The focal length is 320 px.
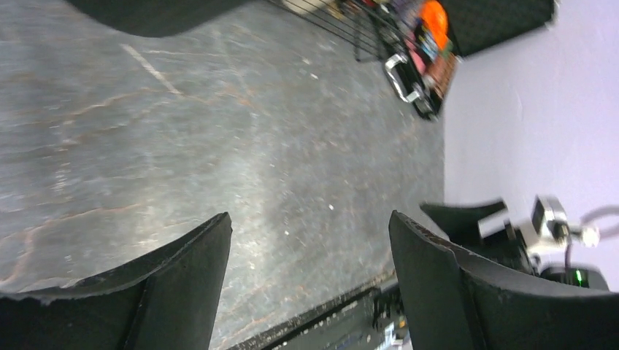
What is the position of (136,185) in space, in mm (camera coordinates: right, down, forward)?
(-170, 9, 299)

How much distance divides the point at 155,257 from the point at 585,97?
34.33 inches

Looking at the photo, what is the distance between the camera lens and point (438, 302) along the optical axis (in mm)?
89

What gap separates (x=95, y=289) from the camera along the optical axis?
6.0 centimetres

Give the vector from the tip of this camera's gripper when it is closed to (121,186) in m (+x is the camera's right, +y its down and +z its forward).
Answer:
(-0.176, -0.009, 0.141)

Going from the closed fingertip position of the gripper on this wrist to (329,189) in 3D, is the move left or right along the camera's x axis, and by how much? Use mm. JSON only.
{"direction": "right", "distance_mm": 25}

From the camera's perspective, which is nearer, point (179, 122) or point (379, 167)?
point (179, 122)

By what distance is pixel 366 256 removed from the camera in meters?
0.582

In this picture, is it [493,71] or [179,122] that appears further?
[493,71]

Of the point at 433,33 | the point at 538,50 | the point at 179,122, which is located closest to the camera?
the point at 179,122

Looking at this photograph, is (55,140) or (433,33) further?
(433,33)

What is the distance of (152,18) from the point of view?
0.251 meters

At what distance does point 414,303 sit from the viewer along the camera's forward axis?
10.9 centimetres

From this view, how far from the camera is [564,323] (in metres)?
0.049

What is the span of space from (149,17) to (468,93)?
788mm

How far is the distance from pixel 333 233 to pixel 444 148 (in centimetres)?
47.8

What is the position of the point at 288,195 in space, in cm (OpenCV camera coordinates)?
(-3.6, 2.7, 43.9)

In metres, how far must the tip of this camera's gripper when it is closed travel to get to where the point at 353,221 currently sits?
0.413

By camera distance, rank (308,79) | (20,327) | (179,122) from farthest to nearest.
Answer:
(308,79) > (179,122) > (20,327)

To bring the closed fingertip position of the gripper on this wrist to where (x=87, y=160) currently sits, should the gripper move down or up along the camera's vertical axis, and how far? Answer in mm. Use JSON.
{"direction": "up", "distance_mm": 33}

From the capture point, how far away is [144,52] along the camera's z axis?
0.302 m

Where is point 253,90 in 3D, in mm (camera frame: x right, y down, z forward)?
(-76, -107, 394)

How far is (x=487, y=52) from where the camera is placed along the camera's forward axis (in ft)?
2.578

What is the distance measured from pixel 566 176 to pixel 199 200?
776 millimetres

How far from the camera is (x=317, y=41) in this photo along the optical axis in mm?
476

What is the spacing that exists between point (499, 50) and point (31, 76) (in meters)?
0.885

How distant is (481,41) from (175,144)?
2.478 ft
